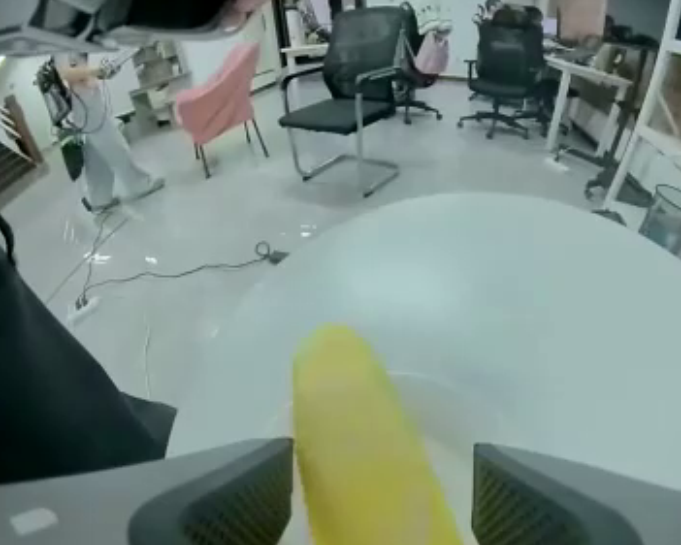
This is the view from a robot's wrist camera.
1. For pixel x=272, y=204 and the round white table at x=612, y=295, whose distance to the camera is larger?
Pixel x=272, y=204.
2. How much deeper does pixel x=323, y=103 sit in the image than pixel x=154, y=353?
About 0.53 m.
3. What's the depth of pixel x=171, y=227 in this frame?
About 1.65 m.
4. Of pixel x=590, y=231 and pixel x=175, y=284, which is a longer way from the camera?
Pixel x=175, y=284.
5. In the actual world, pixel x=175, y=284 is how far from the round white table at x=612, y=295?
About 1.49 m.
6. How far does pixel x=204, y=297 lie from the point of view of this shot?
About 1.21 m.
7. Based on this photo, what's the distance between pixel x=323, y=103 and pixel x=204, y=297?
About 1.21 m.
